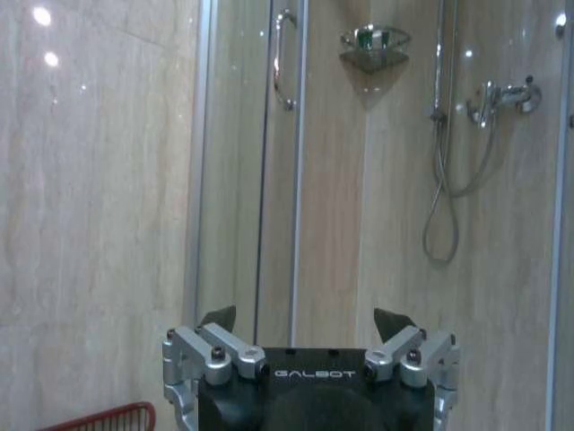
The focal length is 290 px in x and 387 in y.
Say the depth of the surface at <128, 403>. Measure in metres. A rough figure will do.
0.86 m

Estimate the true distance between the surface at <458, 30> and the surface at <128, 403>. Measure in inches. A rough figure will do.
60 in

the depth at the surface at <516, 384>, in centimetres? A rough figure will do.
95 cm

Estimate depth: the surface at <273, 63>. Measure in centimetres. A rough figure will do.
62 cm

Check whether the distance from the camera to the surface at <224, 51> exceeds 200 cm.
nope

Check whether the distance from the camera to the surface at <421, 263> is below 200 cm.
yep

